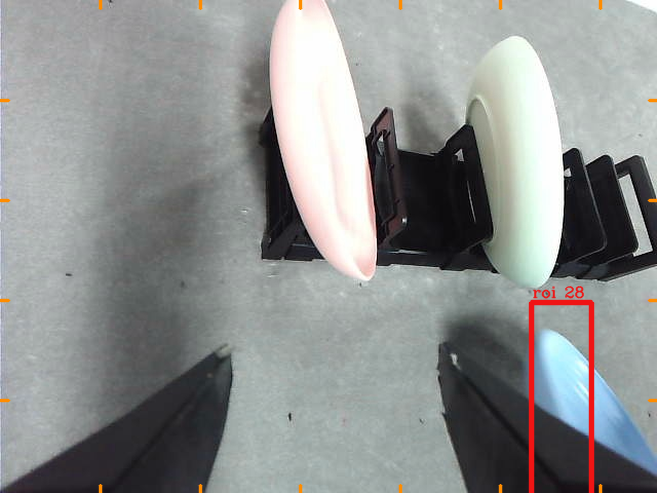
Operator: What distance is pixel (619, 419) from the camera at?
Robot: 14 in
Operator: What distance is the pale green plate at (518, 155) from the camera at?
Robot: 12 in
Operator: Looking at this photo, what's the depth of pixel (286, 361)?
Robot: 14 in
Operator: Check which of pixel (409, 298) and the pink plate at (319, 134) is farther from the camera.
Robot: Pixel (409, 298)
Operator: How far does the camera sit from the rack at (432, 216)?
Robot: 17 in
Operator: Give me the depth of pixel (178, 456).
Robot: 4 in
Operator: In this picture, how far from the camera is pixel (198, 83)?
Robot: 16 in
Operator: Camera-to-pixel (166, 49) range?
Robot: 16 in
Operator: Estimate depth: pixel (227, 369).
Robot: 5 in
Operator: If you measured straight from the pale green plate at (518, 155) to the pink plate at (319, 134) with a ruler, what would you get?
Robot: 5 in
